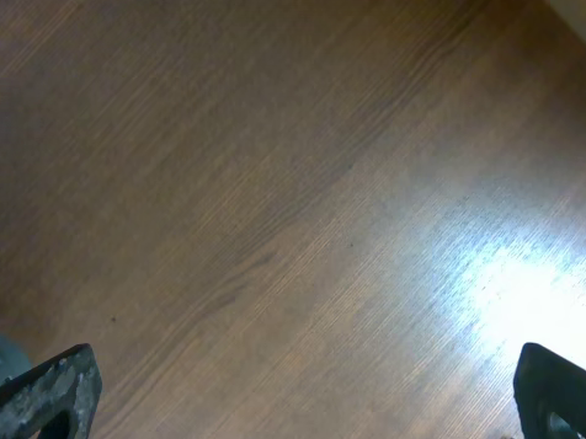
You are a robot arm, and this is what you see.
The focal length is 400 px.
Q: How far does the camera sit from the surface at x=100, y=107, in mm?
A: Approx. 362 mm.
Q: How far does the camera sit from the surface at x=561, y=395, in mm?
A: Approx. 75 mm.
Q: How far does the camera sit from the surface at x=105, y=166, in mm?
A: Approx. 364 mm.
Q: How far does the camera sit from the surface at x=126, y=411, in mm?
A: Approx. 373 mm.
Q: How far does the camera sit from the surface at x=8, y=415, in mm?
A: Approx. 71 mm.
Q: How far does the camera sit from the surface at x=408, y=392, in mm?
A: Approx. 391 mm.
